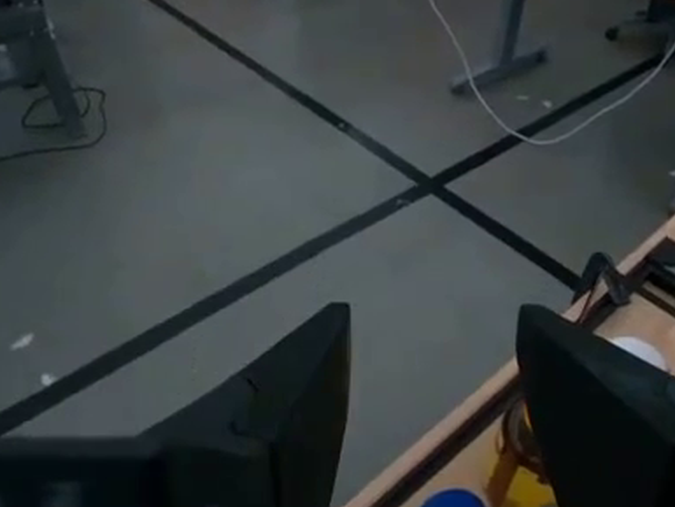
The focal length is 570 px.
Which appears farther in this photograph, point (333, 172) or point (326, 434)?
point (333, 172)

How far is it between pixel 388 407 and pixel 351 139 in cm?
131.4

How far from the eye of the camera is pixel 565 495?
0.085 m

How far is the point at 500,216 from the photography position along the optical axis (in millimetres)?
2102

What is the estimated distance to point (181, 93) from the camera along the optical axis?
277.9 cm

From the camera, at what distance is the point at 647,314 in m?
0.688

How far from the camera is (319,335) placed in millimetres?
90

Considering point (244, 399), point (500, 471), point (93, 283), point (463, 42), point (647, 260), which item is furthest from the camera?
point (463, 42)

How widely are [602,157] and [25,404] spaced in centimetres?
229.0

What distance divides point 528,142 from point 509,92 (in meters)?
0.463

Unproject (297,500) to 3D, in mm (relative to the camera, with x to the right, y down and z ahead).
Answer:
(-5, 29, 68)

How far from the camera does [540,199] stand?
7.146 feet

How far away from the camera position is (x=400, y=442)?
1470 mm

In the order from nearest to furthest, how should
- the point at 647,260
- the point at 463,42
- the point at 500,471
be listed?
1. the point at 500,471
2. the point at 647,260
3. the point at 463,42

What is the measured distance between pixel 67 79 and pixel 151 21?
117.3 centimetres

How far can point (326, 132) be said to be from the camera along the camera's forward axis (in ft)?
8.300

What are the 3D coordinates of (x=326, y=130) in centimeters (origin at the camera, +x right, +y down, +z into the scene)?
(-4.1, -55.0, 254.2)

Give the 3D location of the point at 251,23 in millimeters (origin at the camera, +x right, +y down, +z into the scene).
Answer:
(-500, -1357, 3364)

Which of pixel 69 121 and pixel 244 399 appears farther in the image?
pixel 69 121

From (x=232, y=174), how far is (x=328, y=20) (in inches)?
62.98

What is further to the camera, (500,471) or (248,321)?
(248,321)

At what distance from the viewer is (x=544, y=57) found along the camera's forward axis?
120.97 inches

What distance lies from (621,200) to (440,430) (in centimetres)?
193.0
